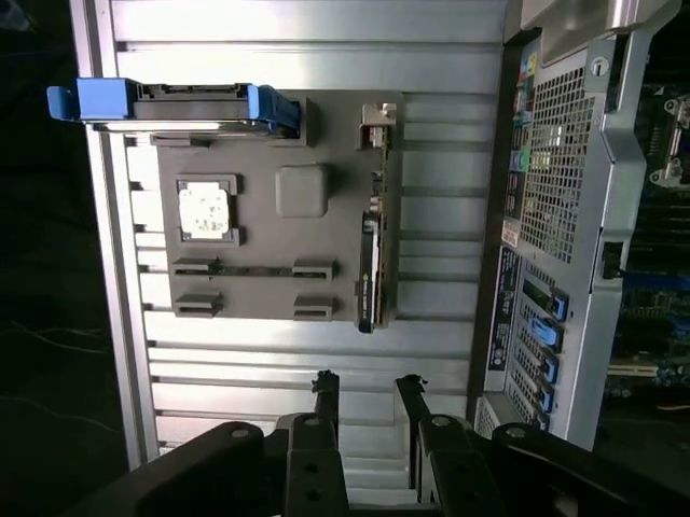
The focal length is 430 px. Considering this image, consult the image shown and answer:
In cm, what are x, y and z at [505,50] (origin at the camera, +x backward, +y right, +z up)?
(-32.9, 12.6, 16.7)

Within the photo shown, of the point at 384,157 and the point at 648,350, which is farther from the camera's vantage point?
the point at 648,350

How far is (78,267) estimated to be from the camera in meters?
1.31

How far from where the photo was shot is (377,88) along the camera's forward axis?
14.08 inches

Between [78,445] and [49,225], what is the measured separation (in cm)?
78.0

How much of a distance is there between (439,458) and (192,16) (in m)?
0.39

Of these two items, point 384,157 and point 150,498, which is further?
point 384,157

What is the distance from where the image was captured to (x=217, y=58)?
0.36m

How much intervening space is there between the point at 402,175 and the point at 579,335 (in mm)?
203

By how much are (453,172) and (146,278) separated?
1.015 ft

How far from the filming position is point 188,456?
8.8 cm

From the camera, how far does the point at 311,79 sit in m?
0.36

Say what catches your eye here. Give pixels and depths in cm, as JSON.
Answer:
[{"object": "gpu", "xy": [370, 263], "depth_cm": 31.4}]

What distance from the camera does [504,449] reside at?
0.10 metres

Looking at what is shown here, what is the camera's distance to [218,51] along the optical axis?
360mm

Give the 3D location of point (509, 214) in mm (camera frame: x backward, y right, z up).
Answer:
(-346, 135, 40)

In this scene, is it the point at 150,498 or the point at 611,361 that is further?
the point at 611,361

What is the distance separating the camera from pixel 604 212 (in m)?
0.21
